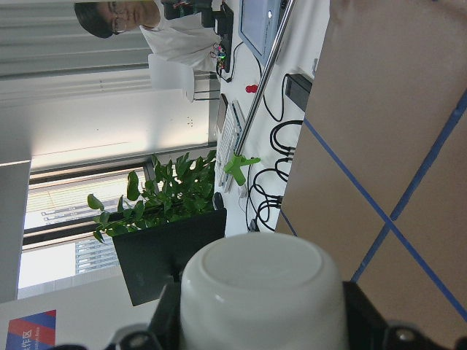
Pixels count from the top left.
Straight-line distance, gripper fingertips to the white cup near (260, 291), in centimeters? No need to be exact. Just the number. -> 5
